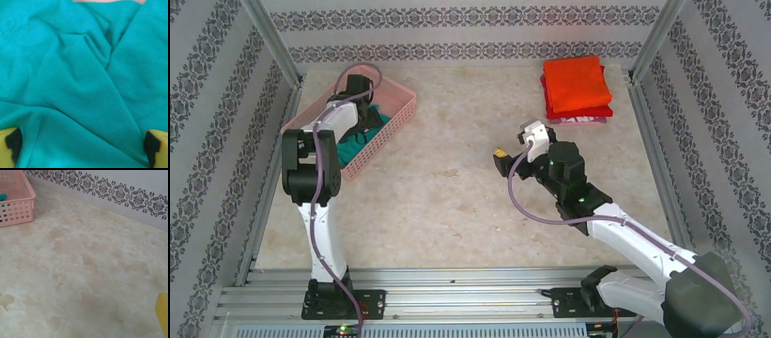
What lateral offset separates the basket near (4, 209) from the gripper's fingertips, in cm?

Left 18.3 cm.

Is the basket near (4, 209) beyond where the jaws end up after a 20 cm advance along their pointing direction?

Yes.

